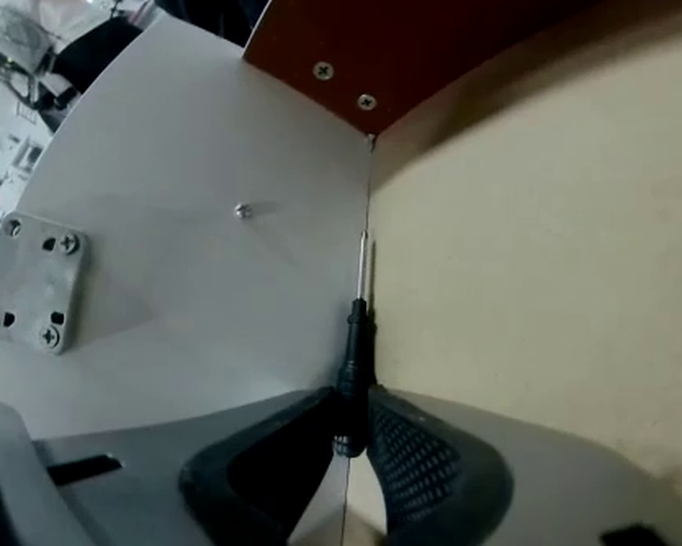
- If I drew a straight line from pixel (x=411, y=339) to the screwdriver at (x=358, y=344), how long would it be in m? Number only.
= 0.031
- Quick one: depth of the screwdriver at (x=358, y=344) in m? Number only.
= 0.123
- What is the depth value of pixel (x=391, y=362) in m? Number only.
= 0.111
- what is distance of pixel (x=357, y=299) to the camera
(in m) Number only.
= 0.127
